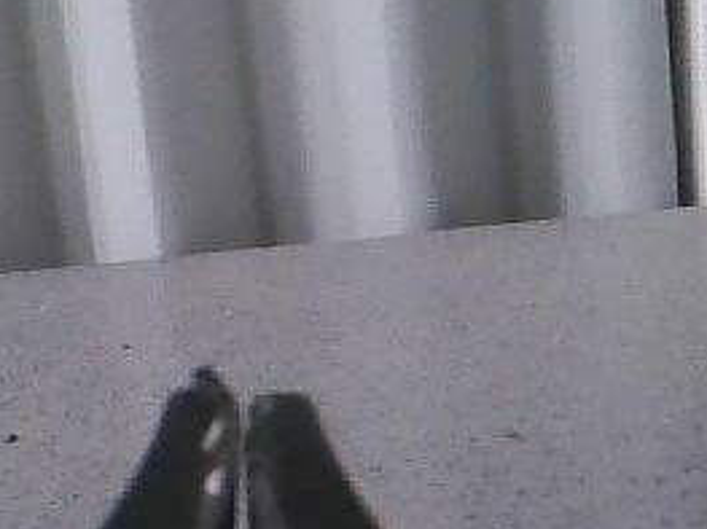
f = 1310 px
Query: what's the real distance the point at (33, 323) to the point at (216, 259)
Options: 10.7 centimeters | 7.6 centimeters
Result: 10.7 centimeters
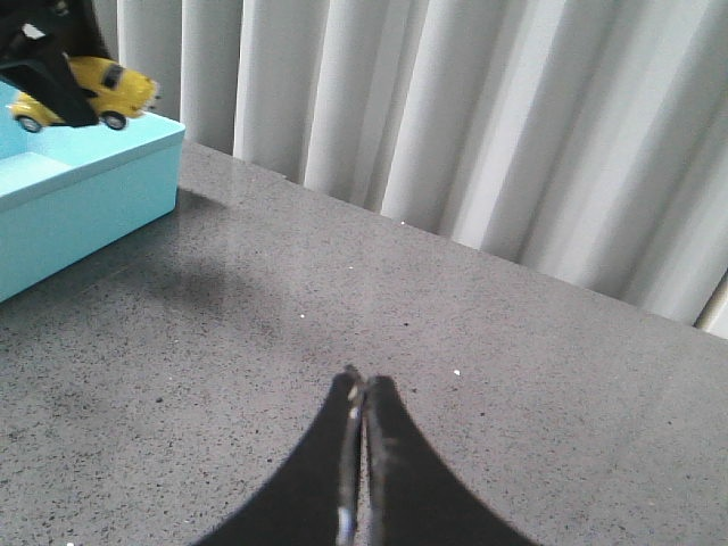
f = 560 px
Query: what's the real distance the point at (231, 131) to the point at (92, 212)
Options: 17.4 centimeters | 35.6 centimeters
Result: 35.6 centimeters
